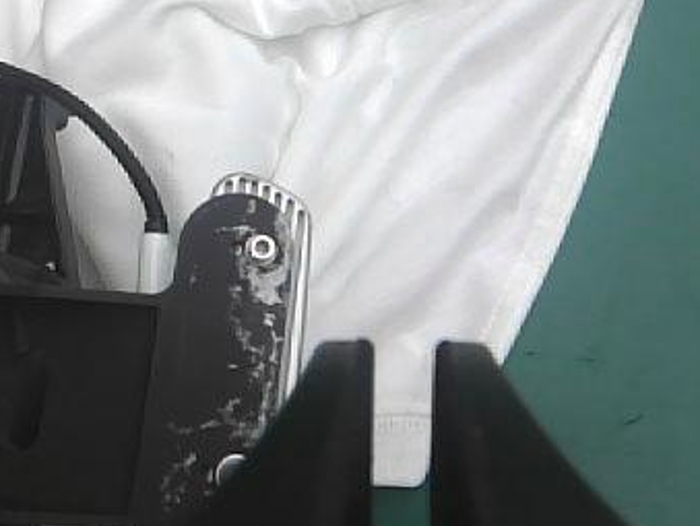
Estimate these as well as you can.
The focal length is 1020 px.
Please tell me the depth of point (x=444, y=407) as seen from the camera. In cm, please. 10.4 centimetres
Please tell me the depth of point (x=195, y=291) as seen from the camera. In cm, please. 20.6 centimetres
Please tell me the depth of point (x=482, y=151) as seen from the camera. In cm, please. 35.4 centimetres
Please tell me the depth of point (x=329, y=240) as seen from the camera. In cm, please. 34.2 centimetres
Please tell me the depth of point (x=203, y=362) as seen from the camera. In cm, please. 20.4 centimetres
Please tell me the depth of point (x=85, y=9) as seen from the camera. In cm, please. 33.6 centimetres
